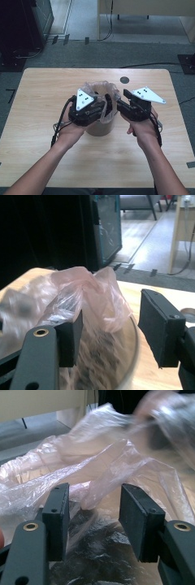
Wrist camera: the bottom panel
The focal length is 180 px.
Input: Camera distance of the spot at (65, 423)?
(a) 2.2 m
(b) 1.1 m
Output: a
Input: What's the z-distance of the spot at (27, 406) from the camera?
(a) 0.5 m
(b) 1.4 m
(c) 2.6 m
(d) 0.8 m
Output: b
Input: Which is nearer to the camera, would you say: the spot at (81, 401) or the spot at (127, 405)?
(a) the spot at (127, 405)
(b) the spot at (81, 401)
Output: a
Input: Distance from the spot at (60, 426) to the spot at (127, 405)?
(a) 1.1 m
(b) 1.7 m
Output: a
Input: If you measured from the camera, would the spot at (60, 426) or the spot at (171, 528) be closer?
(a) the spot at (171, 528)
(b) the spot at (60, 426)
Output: a
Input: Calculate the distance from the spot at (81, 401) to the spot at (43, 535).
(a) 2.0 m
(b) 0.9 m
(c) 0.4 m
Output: a
